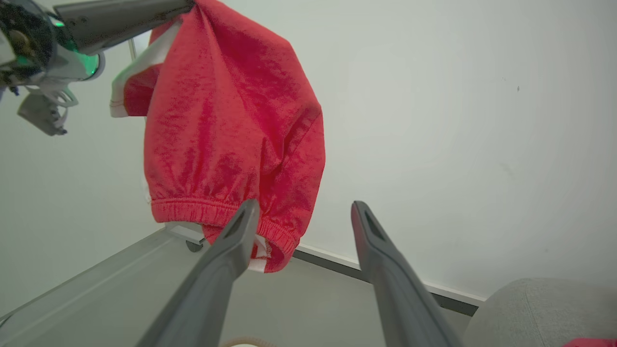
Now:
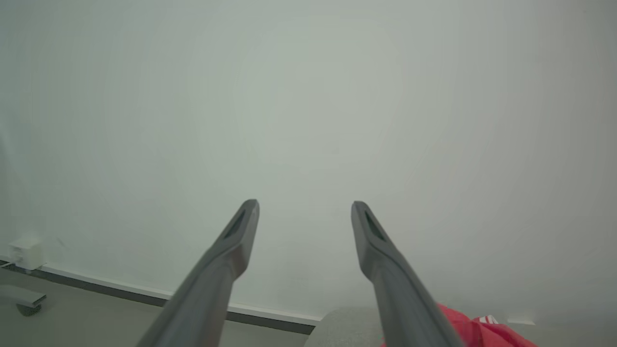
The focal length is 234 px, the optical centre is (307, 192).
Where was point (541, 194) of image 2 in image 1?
out of view
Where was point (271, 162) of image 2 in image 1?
[430, 107]
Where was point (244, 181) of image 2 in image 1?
[395, 133]
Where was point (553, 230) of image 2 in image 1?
out of view
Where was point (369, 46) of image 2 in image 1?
out of view
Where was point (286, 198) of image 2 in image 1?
[445, 149]
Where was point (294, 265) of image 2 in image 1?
[447, 226]
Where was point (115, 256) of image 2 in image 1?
hidden
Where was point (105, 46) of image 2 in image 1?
[260, 14]
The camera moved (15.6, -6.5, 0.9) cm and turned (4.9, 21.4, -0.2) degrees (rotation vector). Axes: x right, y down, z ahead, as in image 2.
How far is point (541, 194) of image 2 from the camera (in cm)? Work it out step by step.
Match in image 1: out of view, so can't triangulate
Estimated depth ≈ 51.6 cm
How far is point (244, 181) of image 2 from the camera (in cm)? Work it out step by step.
Match in image 1: (395, 133)
Lens distortion: small
With the camera's turn undone = (395, 133) rotated by (-4.9, -21.4, 0.2) degrees = (303, 157)
Parallax in x = 303 - 244 = 59 px
Pixels from centre = 303 - 307 = -4 px
Depth = (focal length × move right - pixels from centre × move ahead) / parallax = (234 × 15.6 - (-4) × 0.9) / 59 = (3650.4 - (-3.6)) / 59 = 3654 / 59 = 61.9 cm
